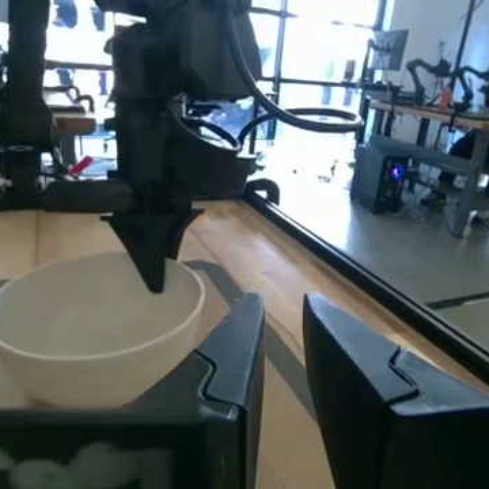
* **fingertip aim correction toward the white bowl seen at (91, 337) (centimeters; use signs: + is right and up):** -14.3, -14.9
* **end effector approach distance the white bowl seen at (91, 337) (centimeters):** 21.7
